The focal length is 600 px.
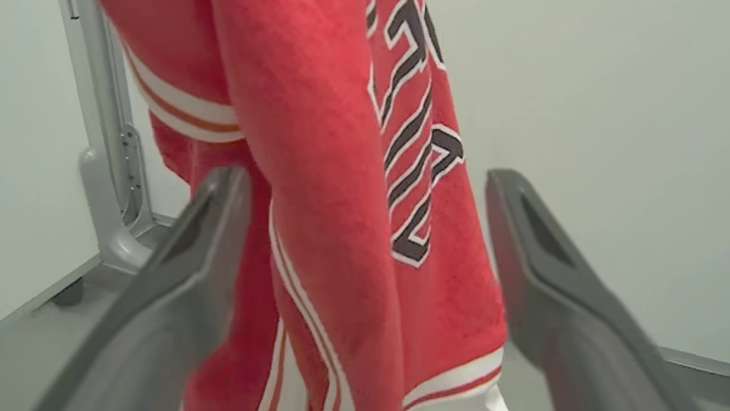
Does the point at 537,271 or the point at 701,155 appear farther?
the point at 701,155

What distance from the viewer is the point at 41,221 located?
2.487ft

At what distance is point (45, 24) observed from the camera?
0.681 meters

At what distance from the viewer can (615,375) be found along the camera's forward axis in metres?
0.074

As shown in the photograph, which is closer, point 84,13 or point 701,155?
point 701,155

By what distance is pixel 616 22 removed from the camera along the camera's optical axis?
0.581m

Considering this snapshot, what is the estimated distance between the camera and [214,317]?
0.304 feet

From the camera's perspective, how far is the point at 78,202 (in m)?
0.805

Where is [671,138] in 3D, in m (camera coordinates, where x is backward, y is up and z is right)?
(-0.615, 0.070, 0.316)

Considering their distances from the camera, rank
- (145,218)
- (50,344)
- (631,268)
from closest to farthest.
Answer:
(631,268) < (50,344) < (145,218)

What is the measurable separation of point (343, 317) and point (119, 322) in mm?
51

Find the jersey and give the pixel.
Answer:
[346, 101]

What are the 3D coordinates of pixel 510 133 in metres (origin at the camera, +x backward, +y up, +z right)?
(-0.678, 0.083, 0.167)

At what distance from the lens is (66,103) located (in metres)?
0.742

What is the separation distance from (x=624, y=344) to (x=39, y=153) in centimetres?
78.7

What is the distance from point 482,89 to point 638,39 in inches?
6.51

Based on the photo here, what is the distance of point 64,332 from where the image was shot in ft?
2.770
